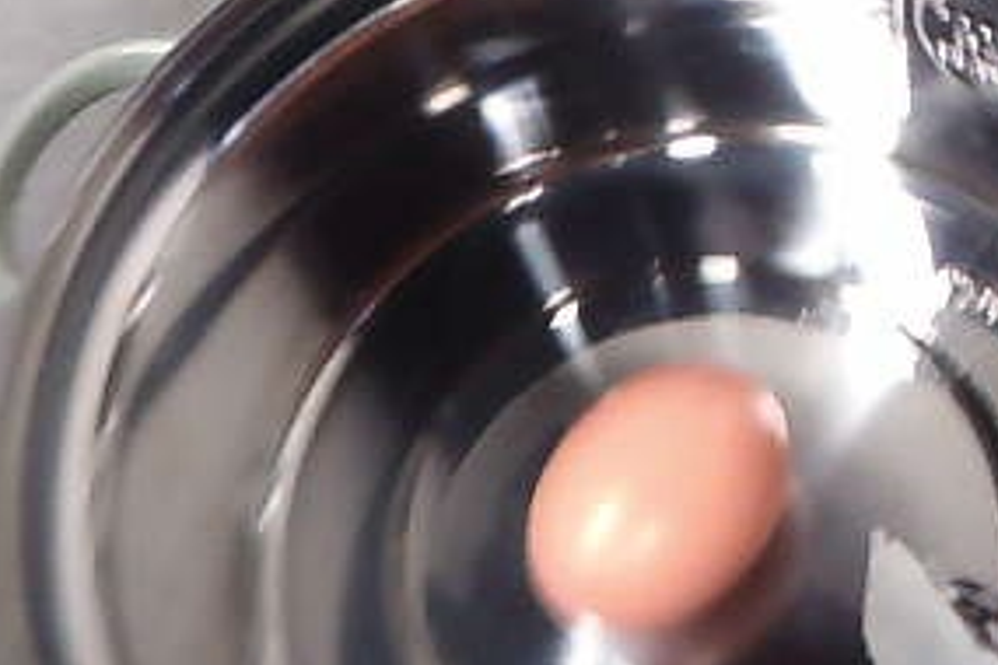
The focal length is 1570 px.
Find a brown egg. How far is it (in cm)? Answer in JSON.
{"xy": [667, 491], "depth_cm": 29.8}
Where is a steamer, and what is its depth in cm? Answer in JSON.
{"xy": [253, 99], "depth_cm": 31.9}
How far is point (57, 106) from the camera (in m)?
0.475
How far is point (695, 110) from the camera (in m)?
0.335
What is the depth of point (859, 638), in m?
0.324
